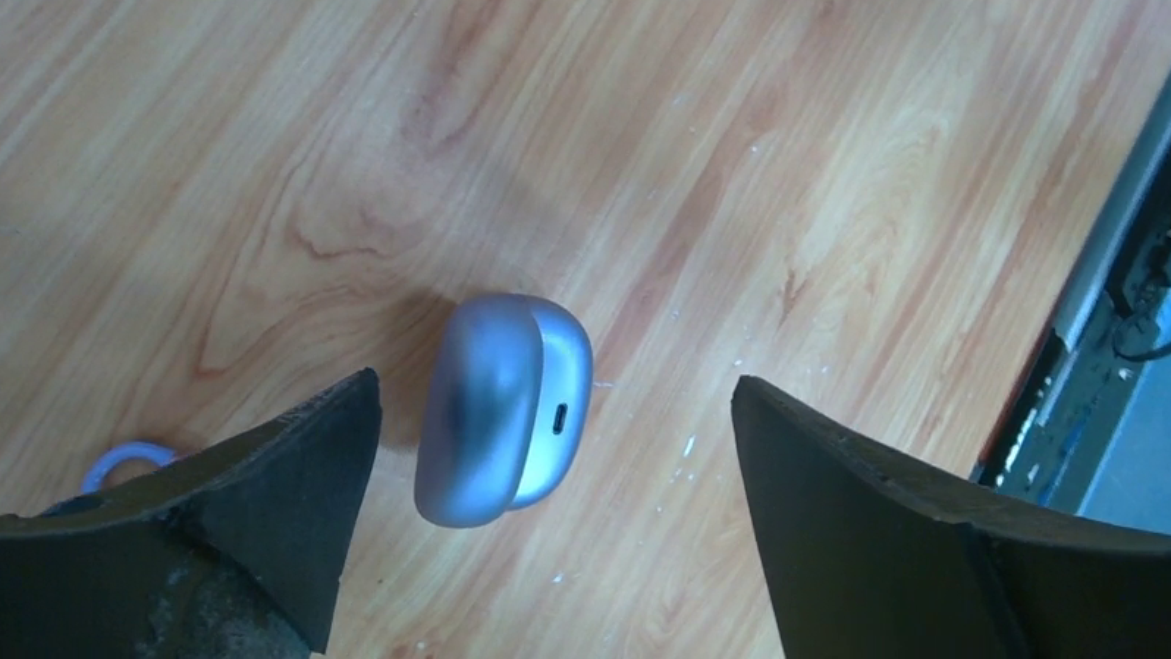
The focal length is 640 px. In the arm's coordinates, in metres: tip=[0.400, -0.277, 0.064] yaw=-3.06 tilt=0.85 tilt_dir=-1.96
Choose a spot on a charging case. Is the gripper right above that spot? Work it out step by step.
Charging case: pixel (501, 411)
Where the gripper would land: (534, 375)
Error right in the picture ≈ -0.010 m
Error up in the picture ≈ -0.007 m
Picture right, in the arm's axes = (cos(yaw), sin(yaw)) = (cos(-3.06), sin(-3.06)) = (-0.997, -0.082)
Picture up, in the arm's axes = (-sin(yaw), cos(yaw)) = (0.082, -0.997)
Move = error right · picture right + error up · picture up = -0.010 · (-0.997, -0.082) + (-0.007) · (0.082, -0.997) = (0.009, 0.008) m
New position = tip + move = (0.400, -0.277) + (0.009, 0.008) = (0.409, -0.269) m
Length of the move = √(0.009² + 0.008²) = 0.012 m
Lined up (within 0.02 m)? 0.012 < 0.02, so yes
